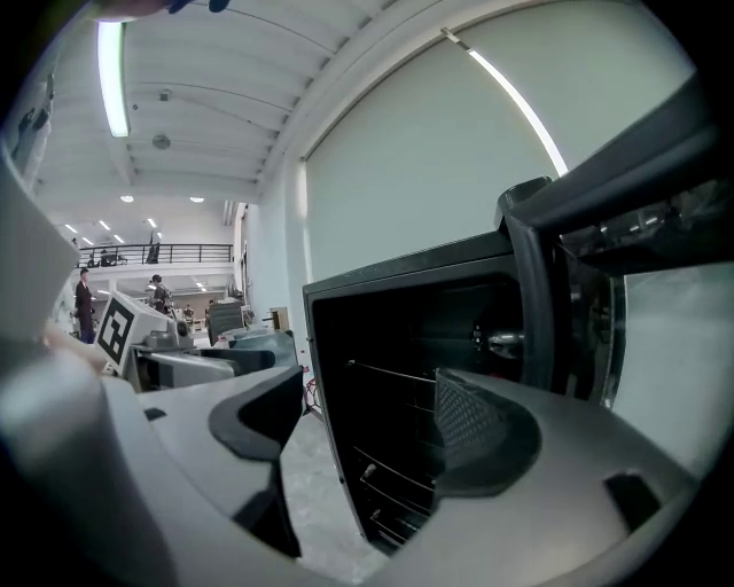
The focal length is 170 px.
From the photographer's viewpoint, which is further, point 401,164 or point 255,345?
point 255,345

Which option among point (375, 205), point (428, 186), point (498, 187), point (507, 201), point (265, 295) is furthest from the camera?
point (265, 295)

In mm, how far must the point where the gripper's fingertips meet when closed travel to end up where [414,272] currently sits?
106

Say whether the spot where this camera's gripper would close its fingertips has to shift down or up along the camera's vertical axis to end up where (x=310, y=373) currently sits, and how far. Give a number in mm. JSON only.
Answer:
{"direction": "down", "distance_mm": 678}

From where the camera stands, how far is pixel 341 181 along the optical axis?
1.193 meters

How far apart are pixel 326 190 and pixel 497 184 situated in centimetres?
125.1

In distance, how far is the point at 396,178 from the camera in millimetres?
862

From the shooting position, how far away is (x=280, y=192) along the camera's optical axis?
1555mm

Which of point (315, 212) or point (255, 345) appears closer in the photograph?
point (255, 345)

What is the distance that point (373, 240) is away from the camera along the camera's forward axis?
100.8 cm

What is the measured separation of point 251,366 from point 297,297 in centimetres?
133.4

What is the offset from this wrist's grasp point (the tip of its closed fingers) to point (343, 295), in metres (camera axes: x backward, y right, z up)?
(-0.141, -0.027, 0.042)

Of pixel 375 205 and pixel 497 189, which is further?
pixel 375 205

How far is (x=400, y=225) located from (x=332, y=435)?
897 millimetres

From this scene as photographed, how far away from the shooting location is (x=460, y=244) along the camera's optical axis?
134mm

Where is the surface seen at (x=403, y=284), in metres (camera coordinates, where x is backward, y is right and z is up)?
(-0.178, 0.038, 0.003)

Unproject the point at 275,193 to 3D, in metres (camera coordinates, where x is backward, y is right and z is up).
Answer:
(-1.666, -1.026, 1.061)

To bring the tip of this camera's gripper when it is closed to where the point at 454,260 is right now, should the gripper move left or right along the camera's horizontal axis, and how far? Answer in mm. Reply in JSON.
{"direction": "right", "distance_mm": 83}

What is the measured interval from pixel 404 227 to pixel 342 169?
2.603 ft

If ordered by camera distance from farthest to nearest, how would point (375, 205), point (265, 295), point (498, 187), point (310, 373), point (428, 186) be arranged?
point (265, 295)
point (310, 373)
point (375, 205)
point (428, 186)
point (498, 187)

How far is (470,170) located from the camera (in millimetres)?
591

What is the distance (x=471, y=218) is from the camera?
620mm

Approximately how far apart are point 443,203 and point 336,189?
884 millimetres

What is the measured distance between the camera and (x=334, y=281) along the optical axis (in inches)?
10.27

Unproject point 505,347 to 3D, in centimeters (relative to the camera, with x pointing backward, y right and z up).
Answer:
(-13.7, 13.5, -5.9)

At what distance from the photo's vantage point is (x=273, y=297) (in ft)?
5.714

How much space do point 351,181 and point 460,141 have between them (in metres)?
0.758
